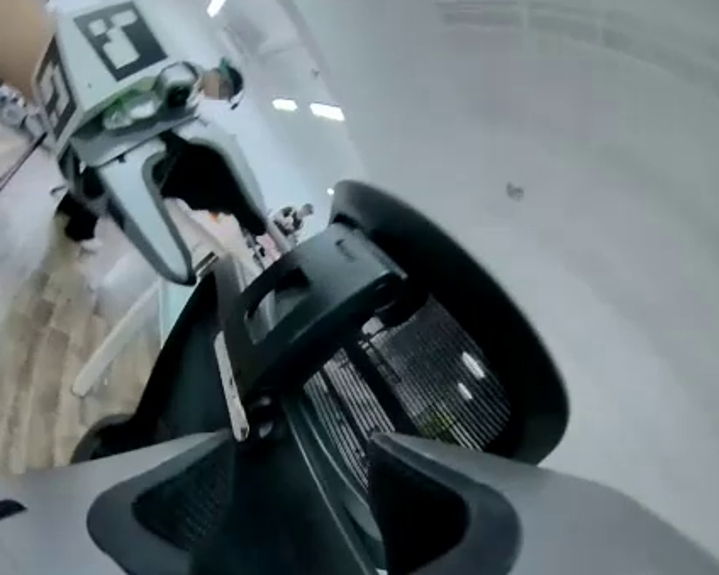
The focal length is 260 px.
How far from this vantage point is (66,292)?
954 mm

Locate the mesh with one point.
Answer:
(429, 345)

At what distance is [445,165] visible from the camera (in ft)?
12.031

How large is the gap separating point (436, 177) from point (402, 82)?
1500 mm

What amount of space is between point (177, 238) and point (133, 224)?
3.0cm

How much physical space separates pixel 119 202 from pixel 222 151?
0.094 meters

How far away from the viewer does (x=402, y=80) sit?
8.470ft

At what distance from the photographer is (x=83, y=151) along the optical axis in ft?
0.293

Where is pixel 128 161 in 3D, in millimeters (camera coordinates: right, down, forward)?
(-142, -86, 113)

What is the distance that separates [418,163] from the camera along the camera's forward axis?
3.533m

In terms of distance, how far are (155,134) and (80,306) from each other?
72.02 inches

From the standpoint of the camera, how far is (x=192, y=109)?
147mm

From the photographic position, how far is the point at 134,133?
11.3cm

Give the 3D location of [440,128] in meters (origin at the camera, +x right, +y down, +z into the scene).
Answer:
(1.142, -2.097, 3.196)

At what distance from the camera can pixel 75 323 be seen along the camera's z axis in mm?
913
